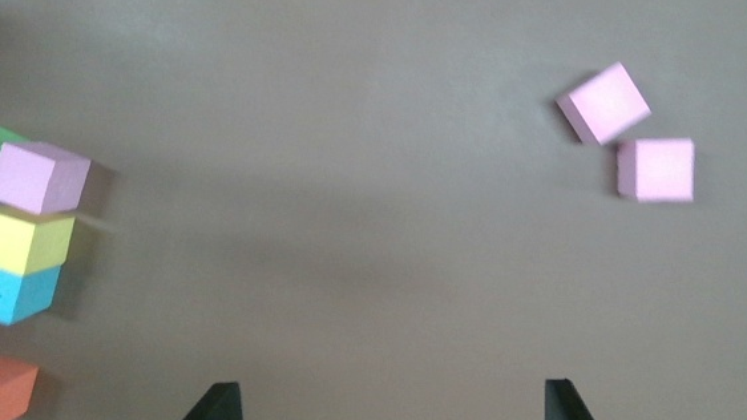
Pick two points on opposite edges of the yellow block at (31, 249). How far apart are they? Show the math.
True size ≈ 6.4 cm
Endpoints: (28, 273), (36, 216)
Apparent size = √((36 - 28)² + (273 - 216)²) = 58 px
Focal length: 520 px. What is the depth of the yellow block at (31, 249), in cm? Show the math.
Depth = focal length × true size / apparent size = 520 × 6.4 / 58 = 57.4 cm
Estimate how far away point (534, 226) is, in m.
0.61
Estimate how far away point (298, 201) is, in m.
0.61
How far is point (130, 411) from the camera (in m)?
0.64
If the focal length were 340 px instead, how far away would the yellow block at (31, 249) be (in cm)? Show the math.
Depth = focal length × true size / apparent size = 340 × 6.4 / 58 = 37.5 cm
